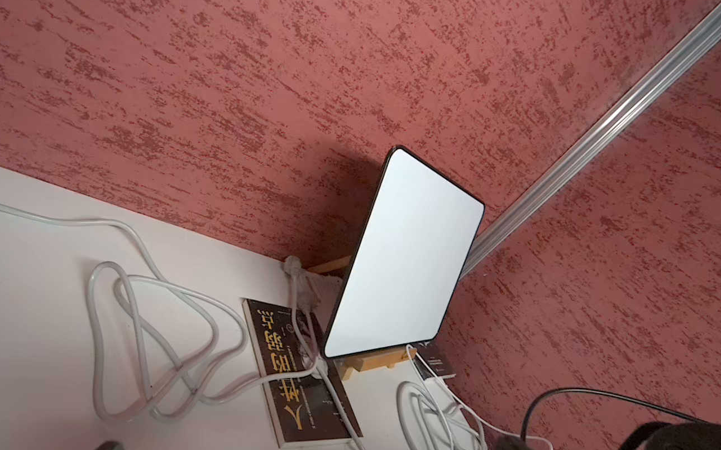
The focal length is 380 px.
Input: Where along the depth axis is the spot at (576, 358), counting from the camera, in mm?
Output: Approximately 780 mm
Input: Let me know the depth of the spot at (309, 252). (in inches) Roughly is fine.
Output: Approximately 29 in
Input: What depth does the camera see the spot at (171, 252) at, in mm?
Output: Approximately 523 mm
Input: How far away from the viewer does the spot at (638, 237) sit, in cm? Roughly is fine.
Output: Approximately 78 cm
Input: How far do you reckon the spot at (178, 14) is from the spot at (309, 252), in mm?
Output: Approximately 443 mm
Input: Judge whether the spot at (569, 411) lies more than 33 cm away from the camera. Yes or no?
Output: Yes
